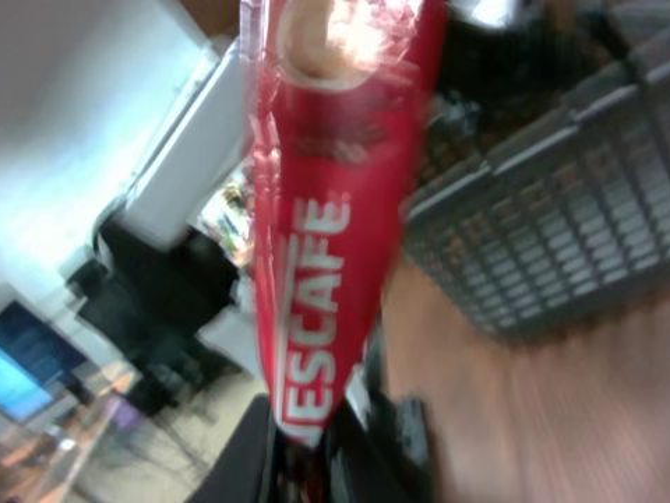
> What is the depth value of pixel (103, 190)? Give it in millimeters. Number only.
2556
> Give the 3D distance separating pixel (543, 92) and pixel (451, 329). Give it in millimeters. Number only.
498
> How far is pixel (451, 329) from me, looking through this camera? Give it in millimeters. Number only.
770
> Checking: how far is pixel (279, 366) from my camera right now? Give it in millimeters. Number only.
75
